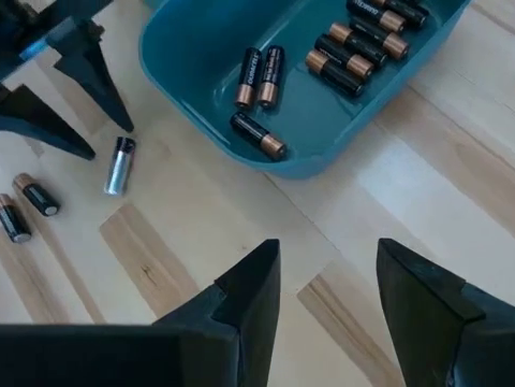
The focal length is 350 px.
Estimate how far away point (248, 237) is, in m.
0.260
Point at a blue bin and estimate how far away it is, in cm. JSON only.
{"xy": [199, 32], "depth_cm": 24.6}
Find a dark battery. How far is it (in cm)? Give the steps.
Position in the image: (339, 79)
Edge pixels: (307, 56), (361, 93)
Apparent span = sqrt((361 - 307)^2 + (93 - 56)^2) = 65 px
True span: about 5.0 cm
Depth = focal length * true span / apparent span = 350 * 5.0 / 65 = 26.9 cm
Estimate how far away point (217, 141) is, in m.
0.190
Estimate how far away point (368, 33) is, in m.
0.258
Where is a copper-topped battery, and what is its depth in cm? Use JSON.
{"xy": [387, 39], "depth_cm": 25.2}
